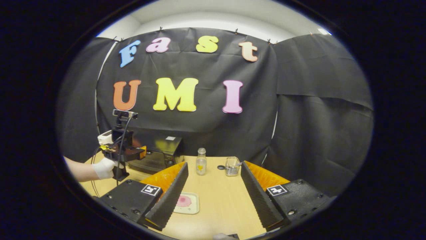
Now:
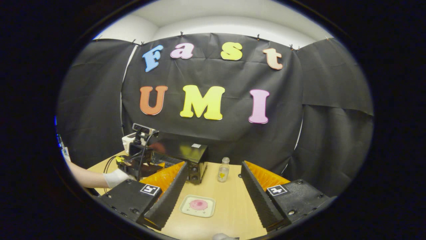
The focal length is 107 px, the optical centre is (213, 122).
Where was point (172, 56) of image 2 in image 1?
[147, 50]
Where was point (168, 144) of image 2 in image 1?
[143, 138]
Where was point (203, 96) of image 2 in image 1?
[176, 88]
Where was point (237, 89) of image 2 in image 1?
[211, 80]
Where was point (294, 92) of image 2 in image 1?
[268, 83]
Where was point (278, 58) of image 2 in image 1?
[253, 50]
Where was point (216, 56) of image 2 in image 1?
[191, 49]
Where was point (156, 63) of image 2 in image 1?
[131, 58]
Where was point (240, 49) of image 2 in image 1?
[216, 42]
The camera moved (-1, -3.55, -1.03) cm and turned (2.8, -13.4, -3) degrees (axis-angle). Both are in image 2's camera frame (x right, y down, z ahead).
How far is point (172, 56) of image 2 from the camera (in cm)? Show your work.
In image 1: (147, 50)
Lens distortion: too large to triangulate
Depth ≈ 77.6 cm
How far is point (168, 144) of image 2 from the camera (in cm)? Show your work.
In image 1: (143, 138)
Lens distortion: too large to triangulate
Depth ≈ 61.8 cm
